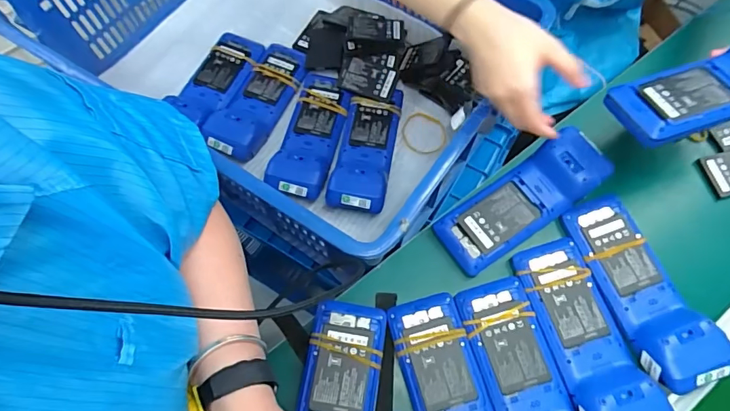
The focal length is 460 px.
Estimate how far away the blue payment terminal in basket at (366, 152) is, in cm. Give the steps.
Endpoints: (372, 106), (352, 209)
Real size: about 15.7 cm
Size in pixels = sqrt((372 - 352)^2 + (209 - 106)^2) = 105 px
Distance = focal length * real size / size in pixels = 460 * 15.7 / 105 = 68.8 cm
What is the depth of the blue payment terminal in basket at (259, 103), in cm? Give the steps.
Endpoints: (299, 52), (220, 152)
Real size: about 20.0 cm
Size in pixels = sqrt((299 - 220)^2 + (152 - 52)^2) = 127 px
Distance = focal length * real size / size in pixels = 460 * 20.0 / 127 = 72.4 cm
